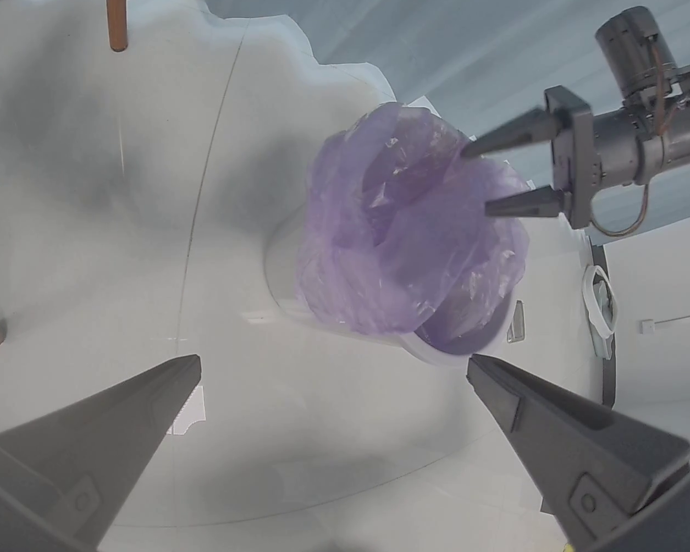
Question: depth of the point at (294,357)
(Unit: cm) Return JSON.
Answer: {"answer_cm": 39.2}

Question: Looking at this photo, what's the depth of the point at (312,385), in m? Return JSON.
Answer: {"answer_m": 0.401}

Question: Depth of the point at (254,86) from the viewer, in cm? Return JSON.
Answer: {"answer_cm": 39.2}

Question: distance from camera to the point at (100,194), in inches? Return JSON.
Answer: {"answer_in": 10.2}

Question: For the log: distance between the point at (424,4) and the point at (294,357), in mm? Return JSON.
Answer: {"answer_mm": 614}

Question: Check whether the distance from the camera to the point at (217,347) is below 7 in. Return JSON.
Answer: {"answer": false}

